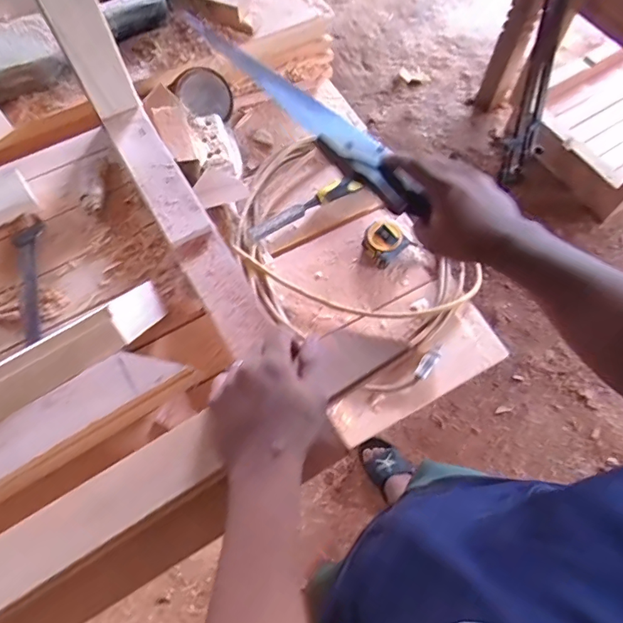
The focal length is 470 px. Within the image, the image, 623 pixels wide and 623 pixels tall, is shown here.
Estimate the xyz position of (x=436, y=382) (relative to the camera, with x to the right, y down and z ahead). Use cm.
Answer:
(17.7, 10.0, 65.1)

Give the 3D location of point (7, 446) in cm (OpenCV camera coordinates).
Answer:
(-30.3, 13.4, 46.3)

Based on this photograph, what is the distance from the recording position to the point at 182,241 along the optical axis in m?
0.576

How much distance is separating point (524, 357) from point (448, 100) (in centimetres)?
129.4

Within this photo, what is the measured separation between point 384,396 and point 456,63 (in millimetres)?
2255

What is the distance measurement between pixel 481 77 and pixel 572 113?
1.702 ft

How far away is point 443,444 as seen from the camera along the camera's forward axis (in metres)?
1.471

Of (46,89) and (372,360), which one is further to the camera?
(46,89)

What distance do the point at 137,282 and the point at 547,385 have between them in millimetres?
1446

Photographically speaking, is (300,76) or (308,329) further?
(300,76)

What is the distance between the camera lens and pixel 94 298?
59.0cm

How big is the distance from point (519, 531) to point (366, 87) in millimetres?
2284

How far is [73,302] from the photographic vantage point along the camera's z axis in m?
0.591

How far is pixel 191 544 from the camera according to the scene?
1.519 feet

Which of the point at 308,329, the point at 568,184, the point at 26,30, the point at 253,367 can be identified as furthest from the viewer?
the point at 568,184

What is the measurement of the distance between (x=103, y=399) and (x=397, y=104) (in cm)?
204.0

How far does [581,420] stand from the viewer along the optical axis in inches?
61.02

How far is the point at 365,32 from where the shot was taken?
2379 millimetres

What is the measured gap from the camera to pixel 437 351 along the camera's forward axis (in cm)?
65.0

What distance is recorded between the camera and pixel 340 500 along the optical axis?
1.401 metres

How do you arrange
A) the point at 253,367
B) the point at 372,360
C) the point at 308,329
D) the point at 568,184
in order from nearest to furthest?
the point at 253,367, the point at 372,360, the point at 308,329, the point at 568,184

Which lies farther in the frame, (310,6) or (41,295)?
(310,6)

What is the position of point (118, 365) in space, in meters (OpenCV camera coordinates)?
(-0.198, 0.056, 0.480)
